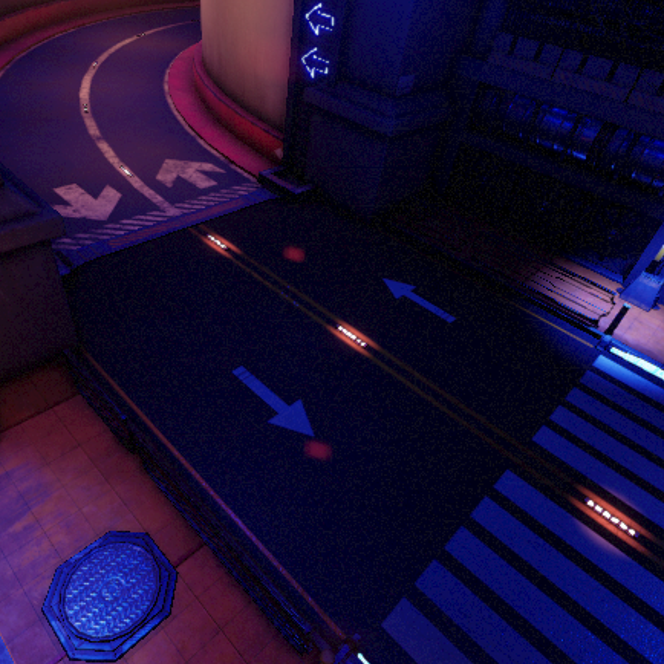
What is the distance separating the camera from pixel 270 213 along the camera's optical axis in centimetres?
1993

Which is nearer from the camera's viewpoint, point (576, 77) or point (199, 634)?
point (199, 634)

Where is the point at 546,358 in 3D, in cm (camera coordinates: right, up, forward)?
(654, -84, 1541)

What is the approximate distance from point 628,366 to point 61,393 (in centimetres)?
1621

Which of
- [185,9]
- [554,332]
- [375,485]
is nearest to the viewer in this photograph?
[375,485]

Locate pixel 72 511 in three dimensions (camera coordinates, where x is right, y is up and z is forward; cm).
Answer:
(-514, -356, 935)

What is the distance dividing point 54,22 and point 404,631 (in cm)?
4845

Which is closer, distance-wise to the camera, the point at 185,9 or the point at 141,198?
the point at 141,198

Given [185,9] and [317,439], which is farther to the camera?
[185,9]

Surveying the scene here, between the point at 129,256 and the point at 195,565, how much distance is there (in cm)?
1104

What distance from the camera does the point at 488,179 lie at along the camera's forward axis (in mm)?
21181

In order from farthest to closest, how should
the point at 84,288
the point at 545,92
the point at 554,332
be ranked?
the point at 545,92
the point at 554,332
the point at 84,288

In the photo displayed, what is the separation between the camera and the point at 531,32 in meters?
19.2

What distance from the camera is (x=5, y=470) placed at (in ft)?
32.0

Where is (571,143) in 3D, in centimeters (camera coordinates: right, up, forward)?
(862, 683, 1838)

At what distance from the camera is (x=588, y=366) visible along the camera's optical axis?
1542 cm

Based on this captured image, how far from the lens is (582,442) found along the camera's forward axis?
13.0m

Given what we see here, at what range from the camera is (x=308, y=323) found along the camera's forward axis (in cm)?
1503

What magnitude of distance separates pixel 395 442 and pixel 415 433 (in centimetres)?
64

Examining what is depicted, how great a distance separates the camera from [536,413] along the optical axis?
13.6 meters

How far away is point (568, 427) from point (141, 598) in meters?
11.0

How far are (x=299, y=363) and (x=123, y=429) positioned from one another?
491 cm

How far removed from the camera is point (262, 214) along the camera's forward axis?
19759 millimetres
